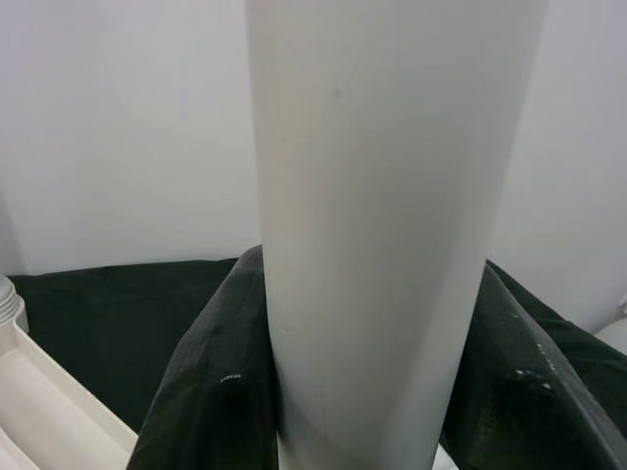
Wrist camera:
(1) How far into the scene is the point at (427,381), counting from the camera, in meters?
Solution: 0.060m
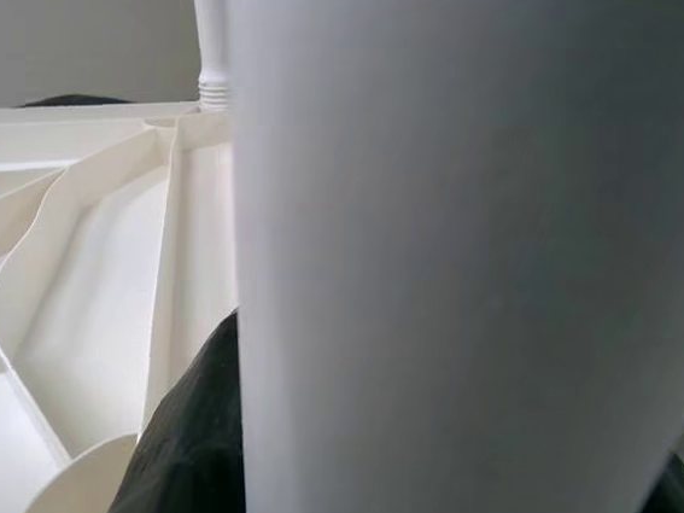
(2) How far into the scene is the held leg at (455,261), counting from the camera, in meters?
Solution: 0.056m
